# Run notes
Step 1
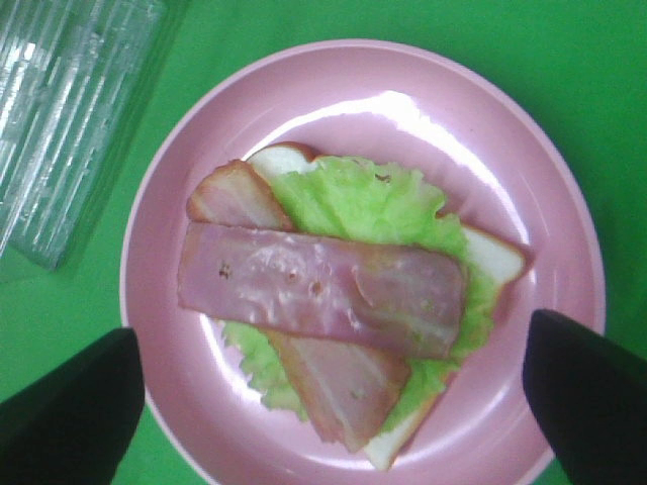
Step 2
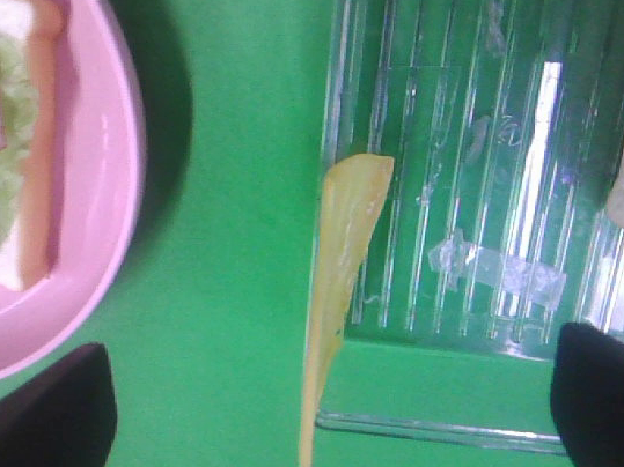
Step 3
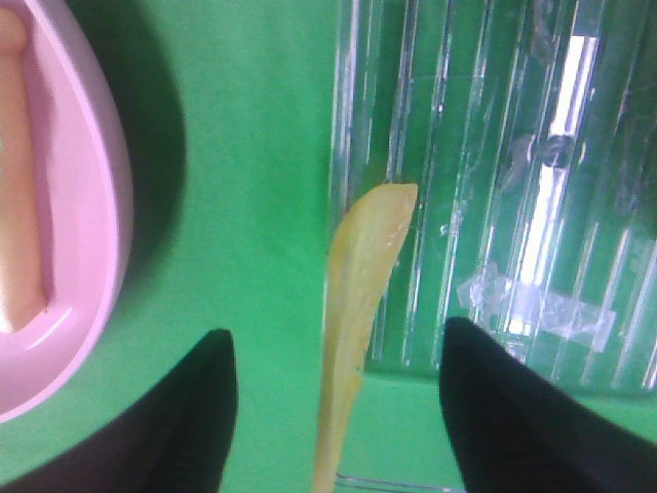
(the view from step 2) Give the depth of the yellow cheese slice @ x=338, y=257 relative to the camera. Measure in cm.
18.4
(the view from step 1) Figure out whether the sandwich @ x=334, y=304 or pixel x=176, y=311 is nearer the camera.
sandwich @ x=334, y=304
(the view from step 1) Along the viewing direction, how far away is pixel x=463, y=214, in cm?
21.8
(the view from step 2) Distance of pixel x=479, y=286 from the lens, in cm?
23.2
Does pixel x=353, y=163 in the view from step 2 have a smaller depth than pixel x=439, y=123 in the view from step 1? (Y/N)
Y
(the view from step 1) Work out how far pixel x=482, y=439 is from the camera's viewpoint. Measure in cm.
21.4
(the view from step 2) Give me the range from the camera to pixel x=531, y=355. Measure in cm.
24.0
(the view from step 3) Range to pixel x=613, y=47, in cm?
15.2
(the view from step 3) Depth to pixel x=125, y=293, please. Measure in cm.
20.2
